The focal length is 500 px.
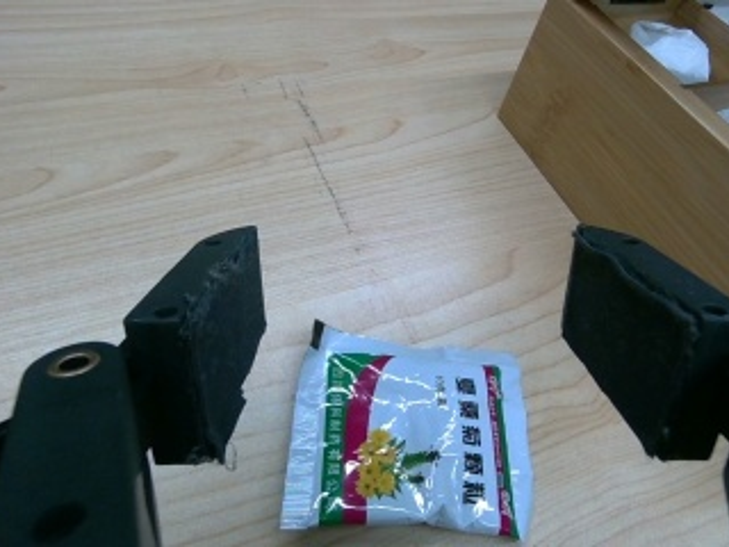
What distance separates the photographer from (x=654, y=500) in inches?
6.69

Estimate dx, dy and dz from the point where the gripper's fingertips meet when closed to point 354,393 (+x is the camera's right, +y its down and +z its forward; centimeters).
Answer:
(-1.7, 3.9, 5.9)

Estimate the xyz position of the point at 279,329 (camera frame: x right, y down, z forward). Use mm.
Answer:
(-32, 21, 188)

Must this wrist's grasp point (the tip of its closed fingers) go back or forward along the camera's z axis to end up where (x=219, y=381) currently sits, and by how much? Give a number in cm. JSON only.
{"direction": "back", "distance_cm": 2.7}

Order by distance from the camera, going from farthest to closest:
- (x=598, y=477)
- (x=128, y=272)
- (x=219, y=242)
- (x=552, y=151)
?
(x=552, y=151)
(x=128, y=272)
(x=598, y=477)
(x=219, y=242)

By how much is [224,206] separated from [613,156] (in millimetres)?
174

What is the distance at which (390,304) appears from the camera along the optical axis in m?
0.201

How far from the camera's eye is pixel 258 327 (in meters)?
0.109

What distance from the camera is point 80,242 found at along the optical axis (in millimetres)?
198

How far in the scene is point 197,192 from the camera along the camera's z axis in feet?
0.725

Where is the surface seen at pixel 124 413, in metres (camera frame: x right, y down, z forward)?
(-0.030, 0.018, 0.063)

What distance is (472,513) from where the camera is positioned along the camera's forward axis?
0.495ft

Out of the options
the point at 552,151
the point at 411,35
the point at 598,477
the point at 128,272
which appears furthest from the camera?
the point at 411,35

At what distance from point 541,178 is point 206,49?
200 mm

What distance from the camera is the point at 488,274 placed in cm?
21.7

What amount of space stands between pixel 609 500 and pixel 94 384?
17.0 cm

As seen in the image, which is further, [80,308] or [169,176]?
[169,176]

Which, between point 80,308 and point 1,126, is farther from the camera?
point 1,126

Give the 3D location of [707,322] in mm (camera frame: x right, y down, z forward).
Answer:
(49, 7, 69)

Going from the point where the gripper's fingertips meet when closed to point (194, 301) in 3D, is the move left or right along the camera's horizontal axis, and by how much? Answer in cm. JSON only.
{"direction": "left", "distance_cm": 4.0}

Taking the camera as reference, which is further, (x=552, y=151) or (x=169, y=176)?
(x=552, y=151)

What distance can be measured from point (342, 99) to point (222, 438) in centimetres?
22.6

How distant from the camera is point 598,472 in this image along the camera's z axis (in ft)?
0.567

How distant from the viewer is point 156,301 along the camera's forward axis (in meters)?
0.078

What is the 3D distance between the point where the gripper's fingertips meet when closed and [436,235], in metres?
0.118

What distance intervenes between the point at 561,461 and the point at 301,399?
0.312 ft

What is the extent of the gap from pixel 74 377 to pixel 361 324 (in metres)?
0.131
